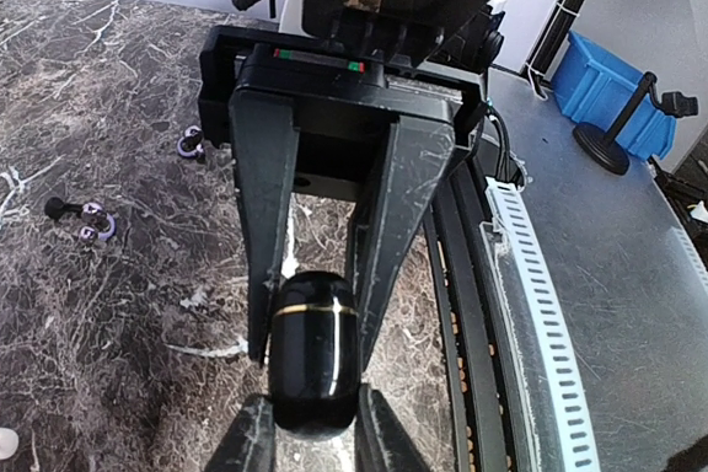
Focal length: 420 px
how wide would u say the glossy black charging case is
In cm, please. about 2.1 cm
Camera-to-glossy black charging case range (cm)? about 8.8 cm
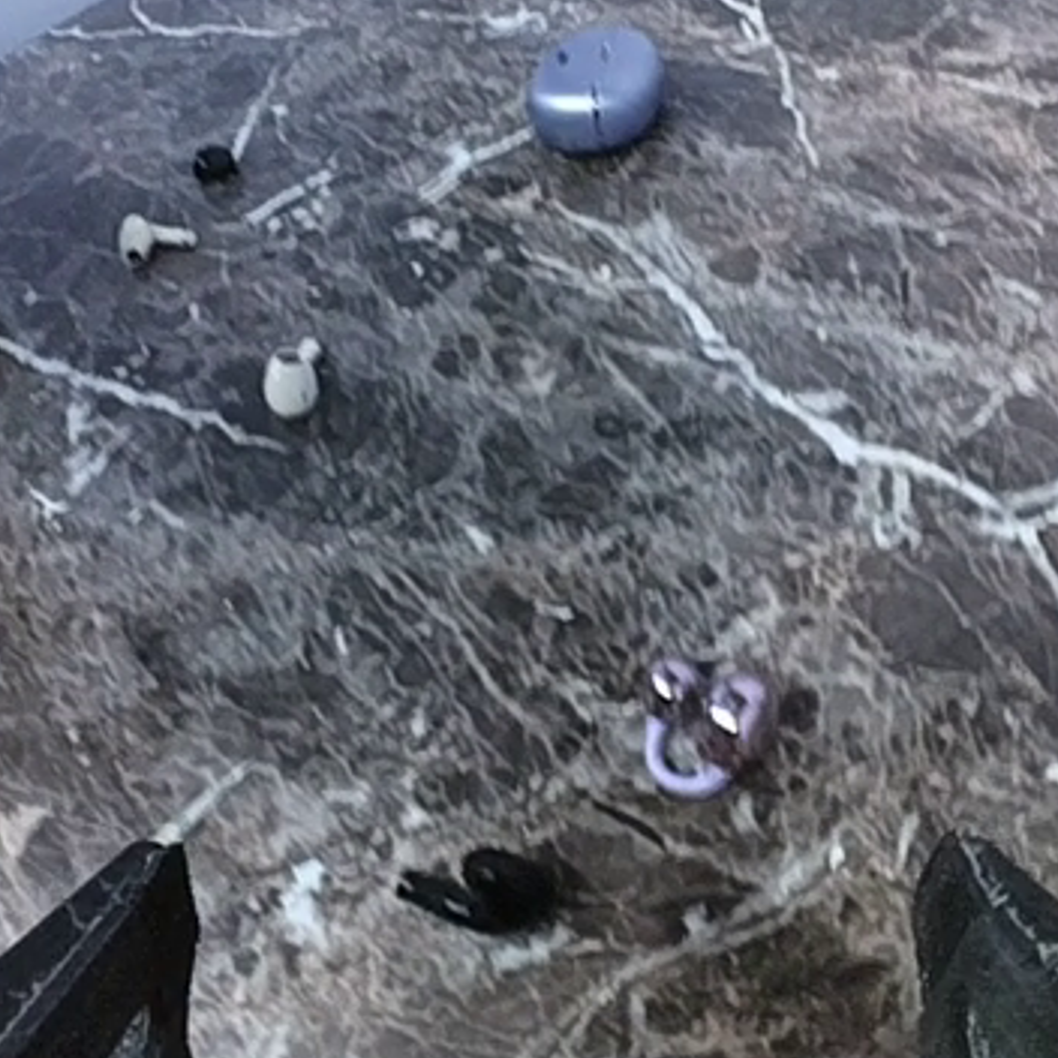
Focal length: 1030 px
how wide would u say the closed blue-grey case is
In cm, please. about 4.5 cm
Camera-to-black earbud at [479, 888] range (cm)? about 17.2 cm
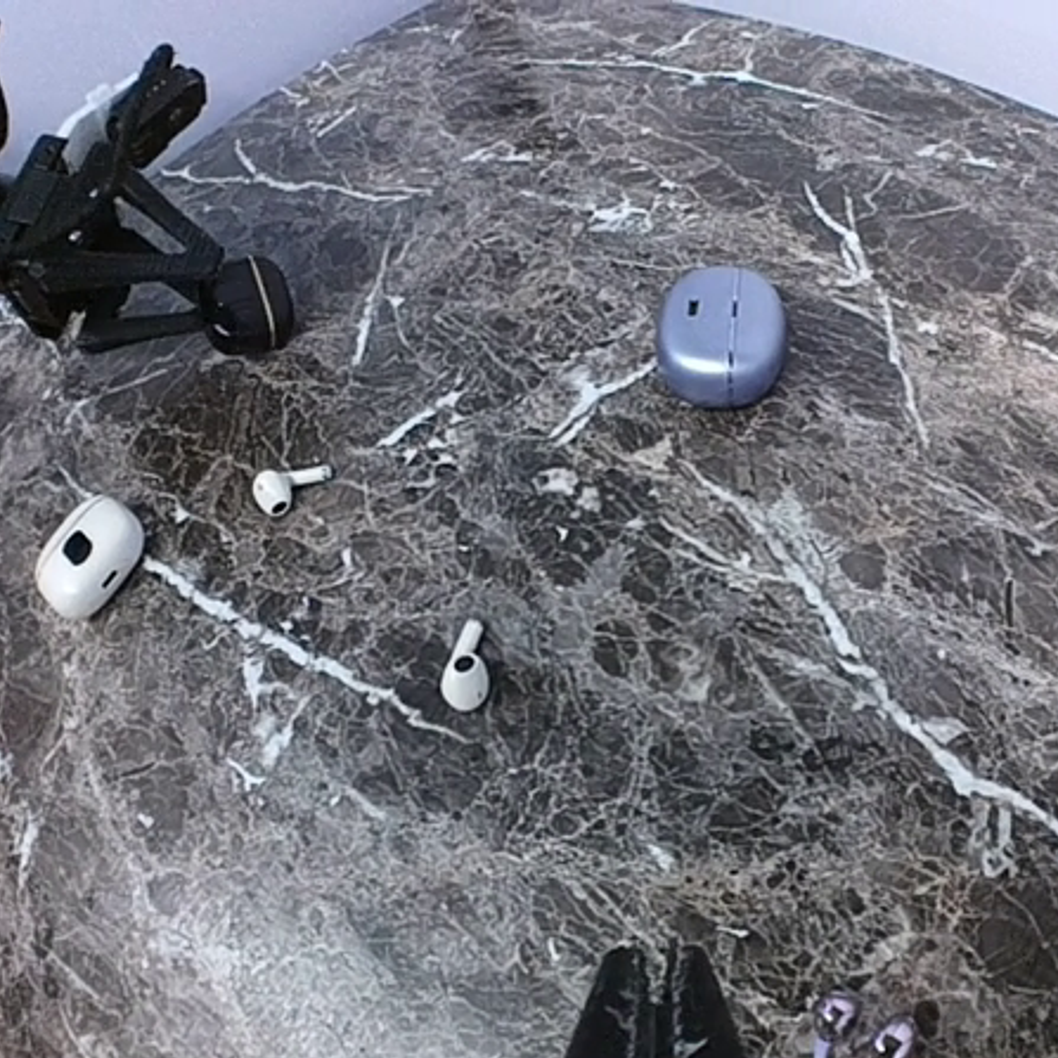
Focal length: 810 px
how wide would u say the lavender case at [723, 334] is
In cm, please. about 4.7 cm
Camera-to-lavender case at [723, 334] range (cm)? about 27.9 cm
